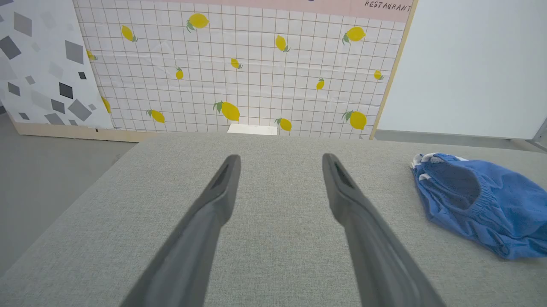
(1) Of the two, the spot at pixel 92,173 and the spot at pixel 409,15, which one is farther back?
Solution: the spot at pixel 92,173
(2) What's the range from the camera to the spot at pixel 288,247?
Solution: roughly 23.5 cm
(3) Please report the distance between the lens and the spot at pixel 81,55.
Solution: roughly 82.5 cm
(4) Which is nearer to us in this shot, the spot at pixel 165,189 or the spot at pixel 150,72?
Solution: the spot at pixel 165,189
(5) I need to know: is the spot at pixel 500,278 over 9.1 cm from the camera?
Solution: yes
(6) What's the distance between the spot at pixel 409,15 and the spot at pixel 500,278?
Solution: roughly 87.2 cm
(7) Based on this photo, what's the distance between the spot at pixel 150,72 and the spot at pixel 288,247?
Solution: roughly 92.6 cm
